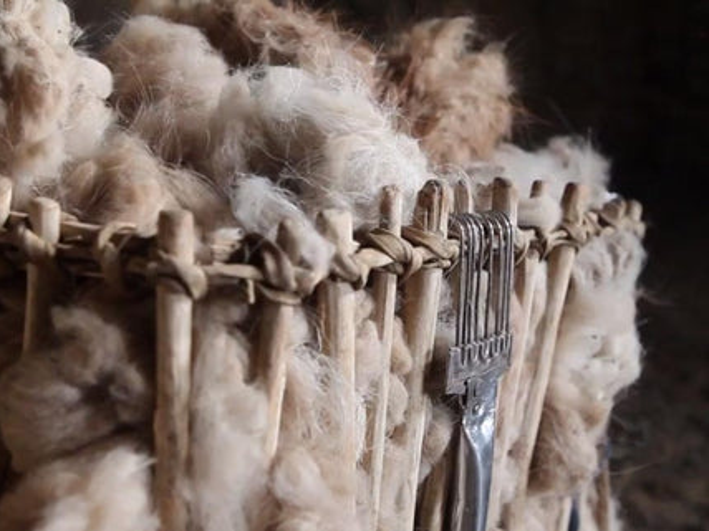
The actual distance between the vertical wooden dowel at (519, 341) and the wooden peg at (547, 343) is close to 5.8 cm.
The vertical wooden dowel at (519, 341) is at a depth of 111.7 cm.
